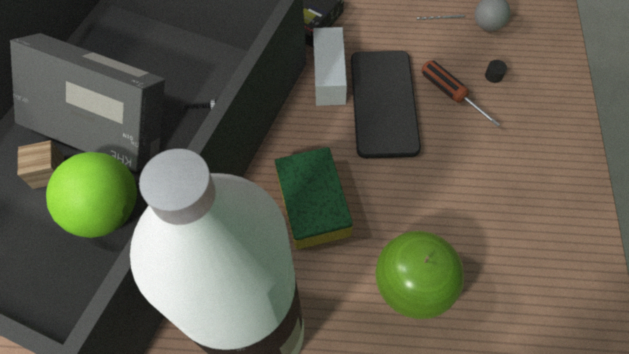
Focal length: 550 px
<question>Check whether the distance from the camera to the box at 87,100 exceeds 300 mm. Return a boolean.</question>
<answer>true</answer>
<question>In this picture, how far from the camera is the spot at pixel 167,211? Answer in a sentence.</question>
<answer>The estimated depth of the spot at pixel 167,211 from the camera is 230 mm.</answer>
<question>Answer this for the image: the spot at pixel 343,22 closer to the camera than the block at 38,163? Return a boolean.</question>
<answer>false</answer>
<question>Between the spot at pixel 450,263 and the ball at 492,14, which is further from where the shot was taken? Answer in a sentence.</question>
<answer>As for the ball at 492,14 and the spot at pixel 450,263, the farther away is the ball at 492,14.</answer>
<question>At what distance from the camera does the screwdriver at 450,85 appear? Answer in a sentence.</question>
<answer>The screwdriver at 450,85 lies at roughly 614 mm from the camera.</answer>
